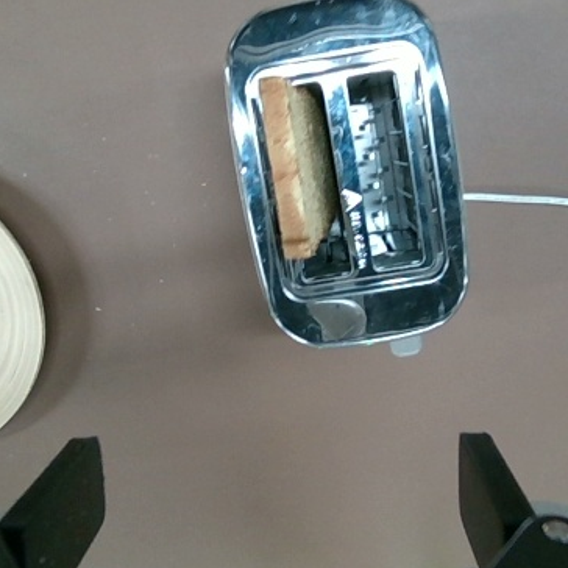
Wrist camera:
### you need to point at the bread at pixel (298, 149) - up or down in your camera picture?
Up

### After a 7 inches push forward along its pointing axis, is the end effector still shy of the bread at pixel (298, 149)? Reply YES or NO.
YES

